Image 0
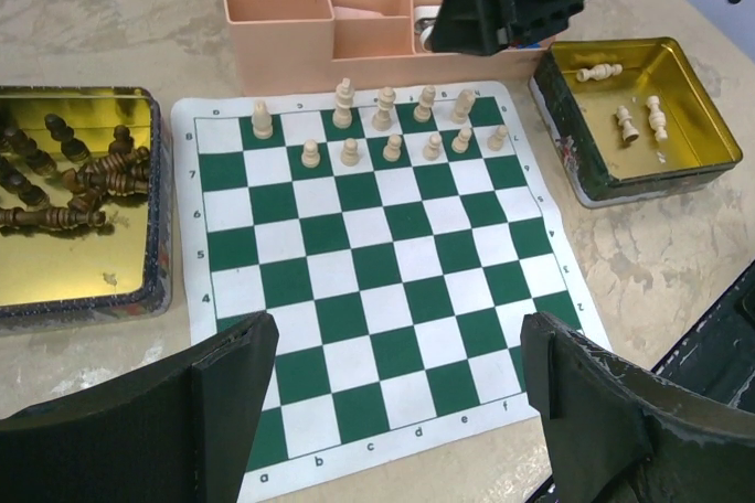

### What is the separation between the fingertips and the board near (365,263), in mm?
256

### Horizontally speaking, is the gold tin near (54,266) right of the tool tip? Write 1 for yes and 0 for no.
0

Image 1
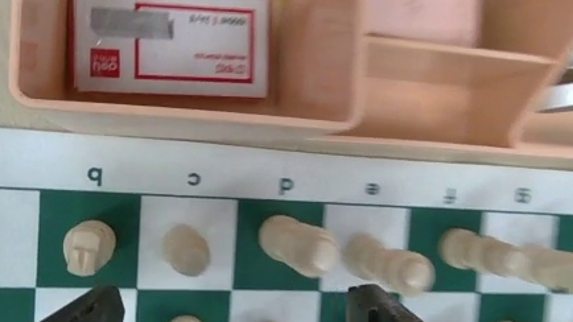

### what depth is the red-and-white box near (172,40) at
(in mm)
201

